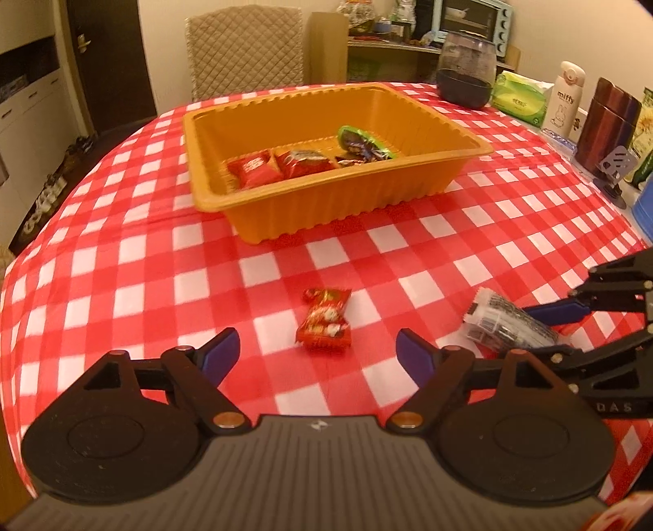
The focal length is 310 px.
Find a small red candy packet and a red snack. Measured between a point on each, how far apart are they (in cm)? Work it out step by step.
Small red candy packet: at (325, 327), depth ≈ 18.2 cm
Red snack: at (296, 163), depth ≈ 27.3 cm
Gap across the image ≈ 13.2 cm
Depth gap = 27.3 − 18.2 = 9.1 cm
Distance = √(gap across the image² + depth gap²) = √(13.2² + 9.1²) = 16.0 cm
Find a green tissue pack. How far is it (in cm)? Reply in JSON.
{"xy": [520, 96], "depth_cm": 51.9}
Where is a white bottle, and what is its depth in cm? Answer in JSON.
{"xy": [563, 119], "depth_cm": 42.9}
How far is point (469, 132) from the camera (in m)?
0.27
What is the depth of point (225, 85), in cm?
97.0
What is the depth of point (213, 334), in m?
0.19
